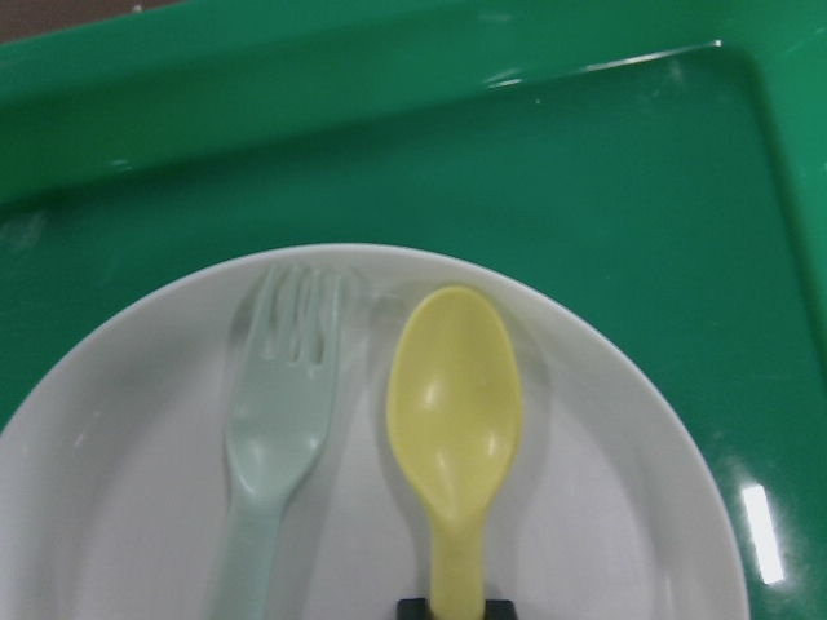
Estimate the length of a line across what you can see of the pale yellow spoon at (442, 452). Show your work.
Real size ≈ 3.0 cm
Endpoints: (393, 452), (516, 452)
Size in pixels = 516 - 393 = 123 px
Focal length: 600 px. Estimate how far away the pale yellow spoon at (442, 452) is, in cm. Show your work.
Depth = focal length × real size / size in pixels = 600 × 3.0 / 123 = 14.6 cm
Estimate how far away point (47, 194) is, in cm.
16.0
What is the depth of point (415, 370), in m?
0.15
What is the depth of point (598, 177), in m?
0.16
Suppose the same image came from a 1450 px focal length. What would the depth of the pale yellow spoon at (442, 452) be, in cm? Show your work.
Depth = focal length × real size / size in pixels = 1450 × 3.0 / 123 = 35.4 cm
